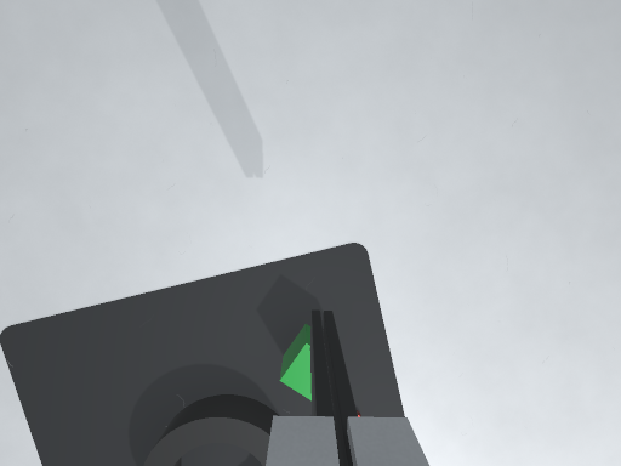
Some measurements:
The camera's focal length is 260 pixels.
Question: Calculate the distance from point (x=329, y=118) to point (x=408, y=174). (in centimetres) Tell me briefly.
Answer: Roughly 7.5 cm in a straight line.

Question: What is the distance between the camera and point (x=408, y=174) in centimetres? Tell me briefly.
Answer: It's about 20.5 cm away.

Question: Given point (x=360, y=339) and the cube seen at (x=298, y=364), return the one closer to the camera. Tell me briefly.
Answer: That would be the cube seen at (x=298, y=364).

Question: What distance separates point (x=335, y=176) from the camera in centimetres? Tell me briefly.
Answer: The camera is 20.4 cm from point (x=335, y=176).

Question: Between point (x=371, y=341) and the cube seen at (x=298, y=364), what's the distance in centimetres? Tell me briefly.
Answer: roughly 6.7 cm

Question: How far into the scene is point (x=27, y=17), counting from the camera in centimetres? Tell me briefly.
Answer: Approximately 18.9 cm.

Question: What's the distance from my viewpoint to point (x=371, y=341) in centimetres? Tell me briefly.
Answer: About 21.3 cm from the camera.

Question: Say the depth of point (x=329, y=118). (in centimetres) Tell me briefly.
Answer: It's roughly 20.0 cm from the lens.

